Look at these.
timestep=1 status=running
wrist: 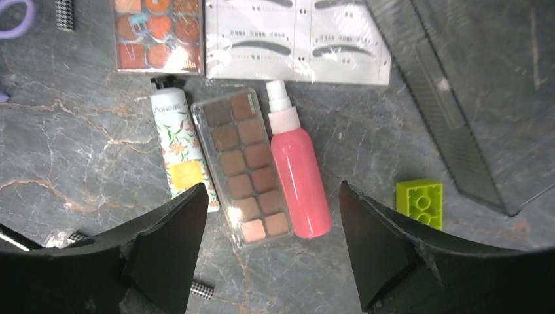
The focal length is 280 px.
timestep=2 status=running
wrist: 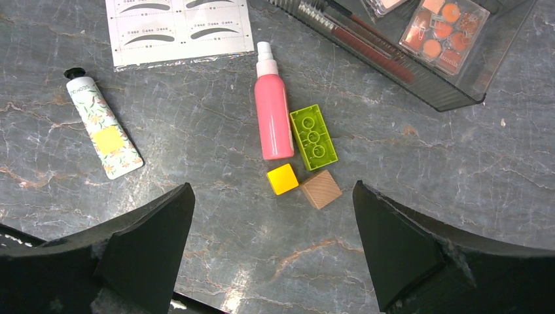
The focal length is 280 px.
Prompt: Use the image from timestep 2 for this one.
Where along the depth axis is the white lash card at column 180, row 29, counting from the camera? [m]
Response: 0.311 meters.

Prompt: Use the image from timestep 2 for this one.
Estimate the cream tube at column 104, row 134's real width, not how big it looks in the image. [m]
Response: 0.029 meters.

